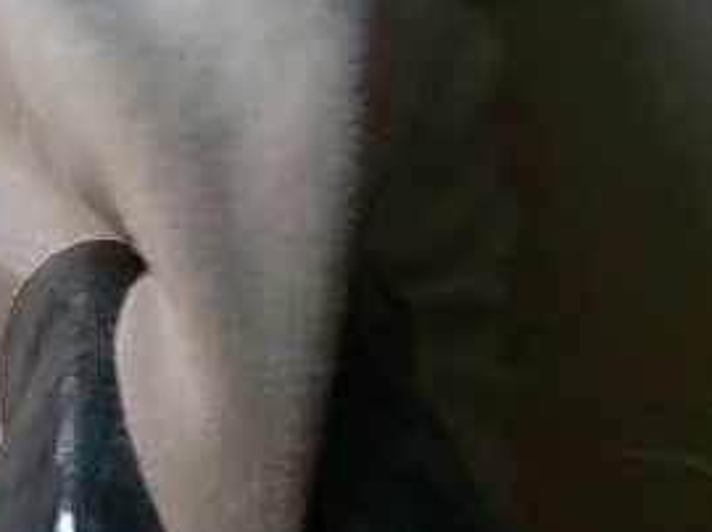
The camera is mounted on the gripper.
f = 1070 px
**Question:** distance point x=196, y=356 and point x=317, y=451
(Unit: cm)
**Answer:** about 0.9 centimeters

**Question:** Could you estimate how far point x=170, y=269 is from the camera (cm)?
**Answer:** about 6.6 centimeters

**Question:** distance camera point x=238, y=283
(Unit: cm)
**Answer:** about 6.5 centimeters

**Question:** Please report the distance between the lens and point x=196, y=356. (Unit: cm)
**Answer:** about 6.2 centimeters

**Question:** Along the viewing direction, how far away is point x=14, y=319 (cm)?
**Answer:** about 7.1 centimeters

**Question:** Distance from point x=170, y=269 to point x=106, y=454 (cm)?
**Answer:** about 1.3 centimeters

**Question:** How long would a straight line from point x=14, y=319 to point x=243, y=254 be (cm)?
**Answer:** about 1.7 centimeters

